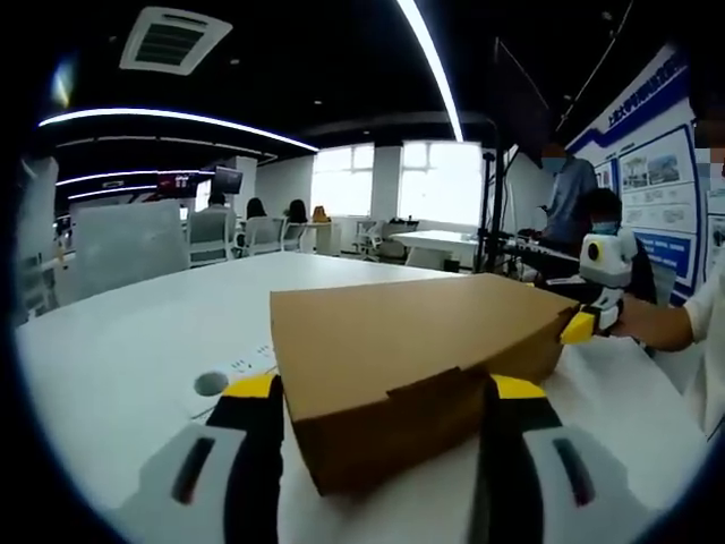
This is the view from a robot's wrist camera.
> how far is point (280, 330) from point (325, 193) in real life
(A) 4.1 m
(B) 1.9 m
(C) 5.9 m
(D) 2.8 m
C
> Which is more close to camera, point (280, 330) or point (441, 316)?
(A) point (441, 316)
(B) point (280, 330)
B
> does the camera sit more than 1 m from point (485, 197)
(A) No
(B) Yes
B
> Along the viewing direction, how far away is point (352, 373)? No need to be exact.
0.1 m.
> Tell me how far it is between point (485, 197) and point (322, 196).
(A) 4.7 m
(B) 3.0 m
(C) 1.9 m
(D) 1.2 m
A
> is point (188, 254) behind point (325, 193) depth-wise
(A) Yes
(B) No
B
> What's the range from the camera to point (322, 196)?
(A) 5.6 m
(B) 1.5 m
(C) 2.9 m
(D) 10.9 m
A
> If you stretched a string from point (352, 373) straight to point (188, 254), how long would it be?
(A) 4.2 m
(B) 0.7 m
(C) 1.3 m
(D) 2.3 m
D
